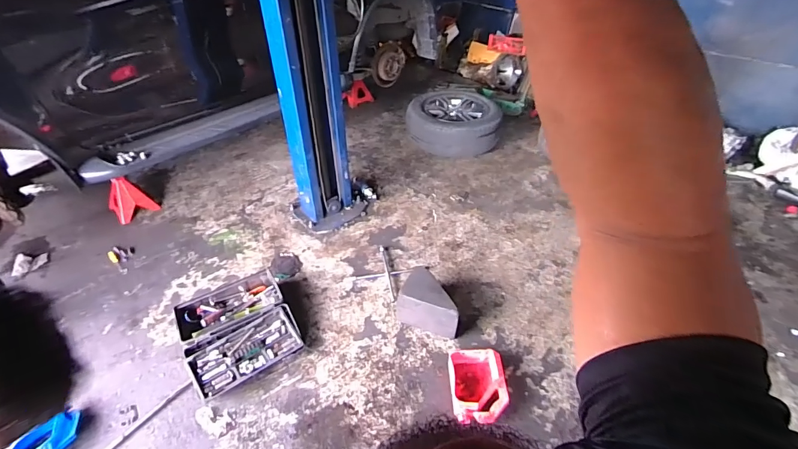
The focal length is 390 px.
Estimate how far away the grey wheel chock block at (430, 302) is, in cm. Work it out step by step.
Opposite edges: (398, 292), (458, 315)
Physical size ≈ 28.6 cm
Apparent size = sqrt((458 - 398)^2 + (315 - 292)^2) = 64 px
Distance from the camera = focal length * physical size / apparent size = 390 * 28.6 / 64 = 174.3 cm
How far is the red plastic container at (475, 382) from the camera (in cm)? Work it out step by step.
Opposite edges: (478, 348), (479, 423)
Physical size ≈ 29.4 cm
Apparent size = sqrt((479 - 478)^2 + (423 - 348)^2) = 75 px
Distance from the camera = focal length * physical size / apparent size = 390 * 29.4 / 75 = 152.9 cm
